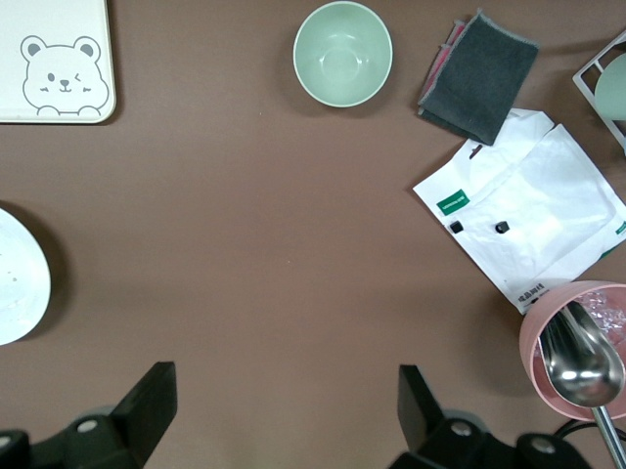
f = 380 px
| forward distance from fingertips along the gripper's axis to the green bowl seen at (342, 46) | 35.6cm |
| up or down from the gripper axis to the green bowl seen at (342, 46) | up |
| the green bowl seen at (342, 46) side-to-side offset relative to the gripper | 4.9cm right |
